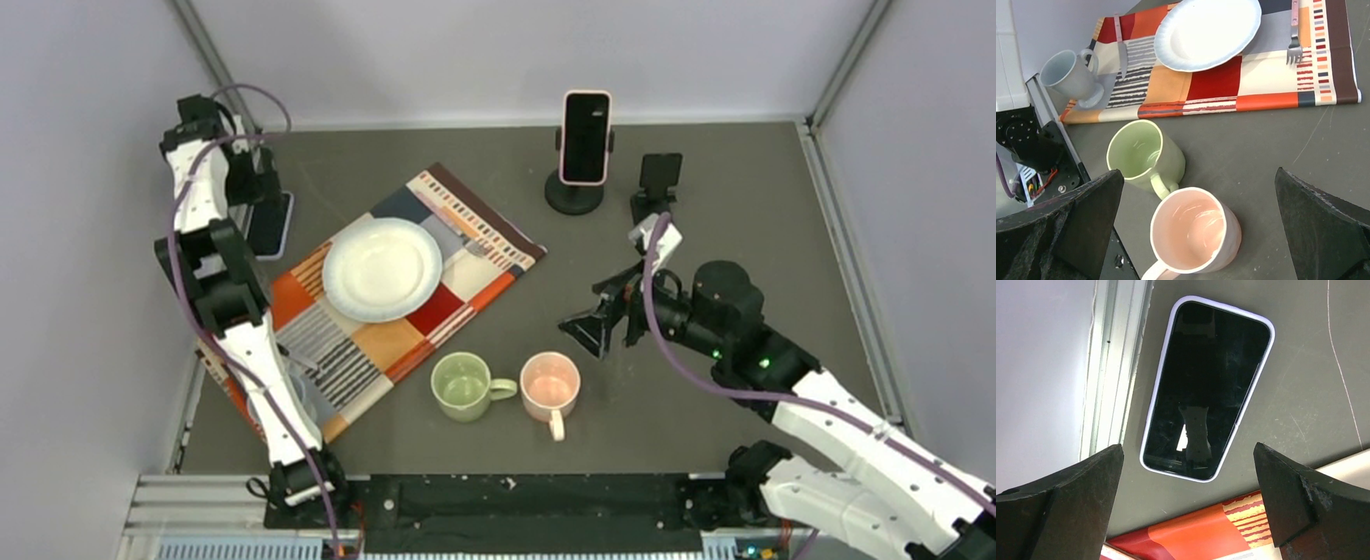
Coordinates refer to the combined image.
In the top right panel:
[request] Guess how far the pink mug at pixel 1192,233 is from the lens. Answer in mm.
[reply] about 344mm
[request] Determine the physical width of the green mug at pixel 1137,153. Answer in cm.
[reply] about 7.7cm
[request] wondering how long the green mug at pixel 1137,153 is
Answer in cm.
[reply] about 11.7cm
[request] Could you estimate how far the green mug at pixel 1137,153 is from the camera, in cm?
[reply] about 39.9cm
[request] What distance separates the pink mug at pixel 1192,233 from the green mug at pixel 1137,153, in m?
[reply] about 0.148m
